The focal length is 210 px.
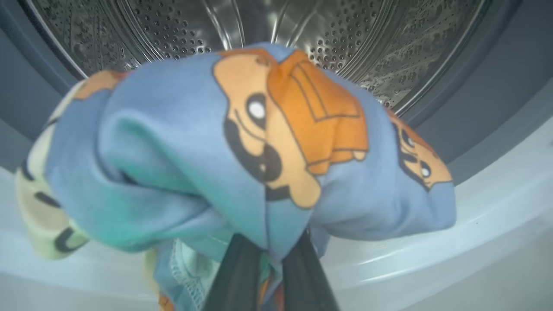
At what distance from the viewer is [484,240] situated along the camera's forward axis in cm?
16.1

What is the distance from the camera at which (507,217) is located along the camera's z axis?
15.0cm

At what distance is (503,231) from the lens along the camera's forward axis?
15.4 centimetres

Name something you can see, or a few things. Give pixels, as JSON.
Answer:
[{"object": "clothes", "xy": [242, 142]}]

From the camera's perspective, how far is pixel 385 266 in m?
0.186

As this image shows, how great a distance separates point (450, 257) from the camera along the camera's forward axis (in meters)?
0.172
